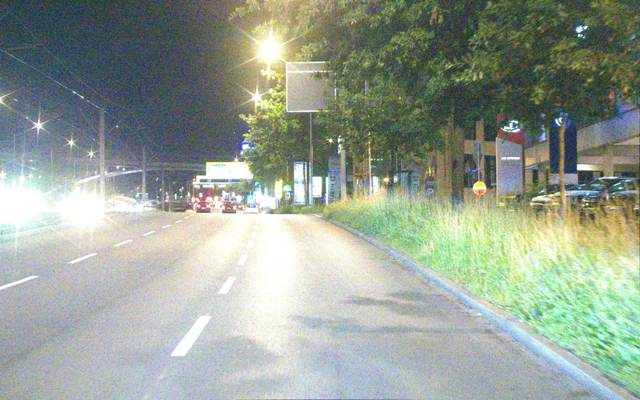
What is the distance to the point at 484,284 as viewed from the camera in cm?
1575

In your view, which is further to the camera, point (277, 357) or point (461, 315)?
point (461, 315)

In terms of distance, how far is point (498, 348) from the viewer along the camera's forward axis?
10812 millimetres

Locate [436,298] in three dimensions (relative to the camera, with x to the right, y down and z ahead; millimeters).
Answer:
(1616, 1397, 15590)

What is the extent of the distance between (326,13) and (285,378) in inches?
616

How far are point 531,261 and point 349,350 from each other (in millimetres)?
5102

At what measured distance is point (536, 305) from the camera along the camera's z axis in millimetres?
12969

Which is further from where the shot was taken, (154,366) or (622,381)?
(154,366)

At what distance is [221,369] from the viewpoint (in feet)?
31.1

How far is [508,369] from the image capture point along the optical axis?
9.48 metres

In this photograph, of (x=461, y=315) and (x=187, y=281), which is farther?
(x=187, y=281)

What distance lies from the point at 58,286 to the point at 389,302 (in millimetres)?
5001

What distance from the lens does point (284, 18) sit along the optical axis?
1033 inches

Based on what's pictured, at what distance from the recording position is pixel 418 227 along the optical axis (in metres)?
27.7

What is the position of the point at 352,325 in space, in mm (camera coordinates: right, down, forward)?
(374, 1403, 12492)

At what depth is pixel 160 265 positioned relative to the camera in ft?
69.2

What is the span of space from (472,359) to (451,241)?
1095cm

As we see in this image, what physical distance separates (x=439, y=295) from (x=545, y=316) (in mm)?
4178

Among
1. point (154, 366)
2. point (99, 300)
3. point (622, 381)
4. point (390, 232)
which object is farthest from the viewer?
point (390, 232)

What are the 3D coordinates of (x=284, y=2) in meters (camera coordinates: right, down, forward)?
(-0.76, -4.34, 25.84)

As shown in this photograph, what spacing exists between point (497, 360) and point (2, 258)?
1437 cm

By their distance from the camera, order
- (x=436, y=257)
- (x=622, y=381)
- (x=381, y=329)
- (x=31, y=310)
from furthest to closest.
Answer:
(x=436, y=257), (x=31, y=310), (x=381, y=329), (x=622, y=381)

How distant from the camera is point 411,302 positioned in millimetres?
15006
